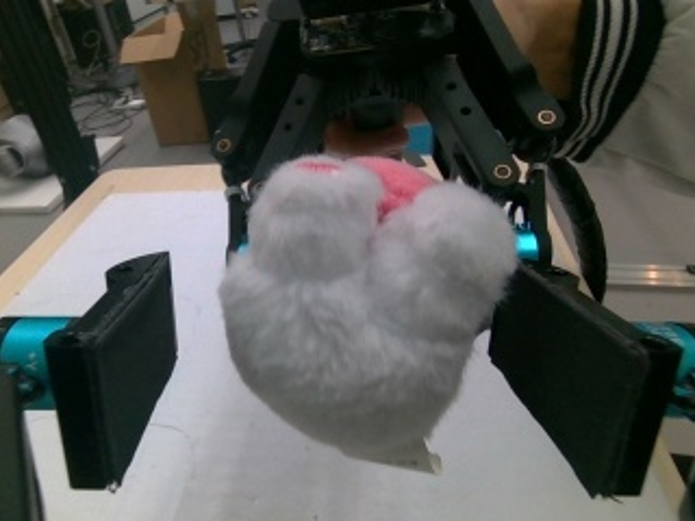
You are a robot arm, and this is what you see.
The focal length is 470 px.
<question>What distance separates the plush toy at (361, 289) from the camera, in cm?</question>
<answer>Maybe 7.4 cm.</answer>
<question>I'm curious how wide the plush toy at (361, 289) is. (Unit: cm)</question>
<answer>About 3.9 cm across.</answer>
